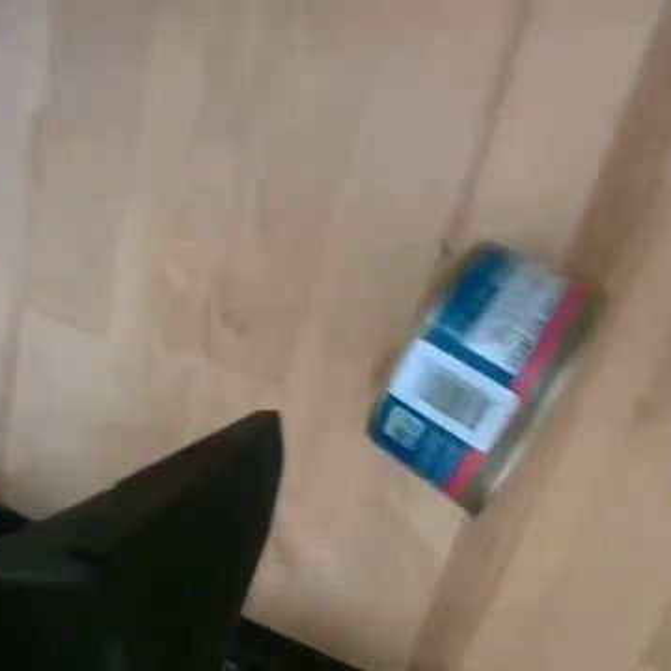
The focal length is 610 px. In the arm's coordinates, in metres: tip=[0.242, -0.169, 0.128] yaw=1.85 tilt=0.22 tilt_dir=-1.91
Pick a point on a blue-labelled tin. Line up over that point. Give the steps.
Blue-labelled tin: pixel (474, 396)
Going straight down, the gripper lands at: (503, 353)
Error right in the image ≈ -0.009 m
Error up in the image ≈ -0.012 m
Image right, in the arm's axes = (cos(yaw), sin(yaw)) = (cos(1.85), sin(1.85)) = (-0.276, 0.961)
Image up, in the arm's axes = (-sin(yaw), cos(yaw)) = (-0.961, -0.276)
Move = error right × image right + error up × image up = -0.009 × (-0.276, 0.961) + (-0.012) × (-0.961, -0.276) = (0.014, -0.005) m
New position = tip + move = (0.242, -0.169) + (0.014, -0.005) = (0.256, -0.174) m
Length of the move = √(0.014² + (-0.005)²) = 0.015 m
Lined up before the move (within 0.02 m)? 0.015 < 0.02, so yes
